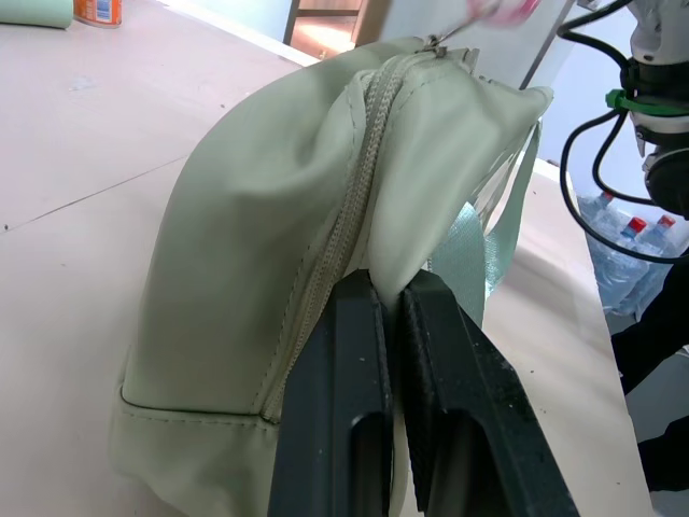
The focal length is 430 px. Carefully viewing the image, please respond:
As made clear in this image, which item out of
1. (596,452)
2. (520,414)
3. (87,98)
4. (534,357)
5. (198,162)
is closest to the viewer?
(520,414)

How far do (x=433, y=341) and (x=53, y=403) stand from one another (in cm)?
16.9

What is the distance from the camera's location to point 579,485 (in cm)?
22.0

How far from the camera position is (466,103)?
0.352ft

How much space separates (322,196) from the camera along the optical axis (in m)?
0.094

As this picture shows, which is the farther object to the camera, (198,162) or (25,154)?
(25,154)

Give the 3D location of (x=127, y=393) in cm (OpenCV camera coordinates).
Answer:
(-5.6, 3.4, 10.7)

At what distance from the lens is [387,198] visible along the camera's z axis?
88 millimetres

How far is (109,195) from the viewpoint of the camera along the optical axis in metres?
0.274

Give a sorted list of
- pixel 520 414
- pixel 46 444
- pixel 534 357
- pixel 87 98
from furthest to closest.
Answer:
pixel 87 98 → pixel 534 357 → pixel 46 444 → pixel 520 414

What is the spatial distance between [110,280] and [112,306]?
0.061 feet

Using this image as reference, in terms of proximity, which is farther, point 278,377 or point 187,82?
point 187,82

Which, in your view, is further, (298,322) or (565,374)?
(565,374)

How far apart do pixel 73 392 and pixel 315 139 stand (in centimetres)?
15.1

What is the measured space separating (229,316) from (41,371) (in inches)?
5.07

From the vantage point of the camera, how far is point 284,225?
0.096 metres

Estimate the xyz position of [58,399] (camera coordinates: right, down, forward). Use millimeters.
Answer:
(-116, 56, 167)

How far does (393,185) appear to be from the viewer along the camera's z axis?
0.293 feet

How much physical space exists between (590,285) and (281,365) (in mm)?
404

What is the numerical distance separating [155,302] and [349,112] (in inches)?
2.49

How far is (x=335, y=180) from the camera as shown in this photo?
94 millimetres

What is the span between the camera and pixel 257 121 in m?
0.102

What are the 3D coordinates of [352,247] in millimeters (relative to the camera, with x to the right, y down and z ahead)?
(1, -3, 97)
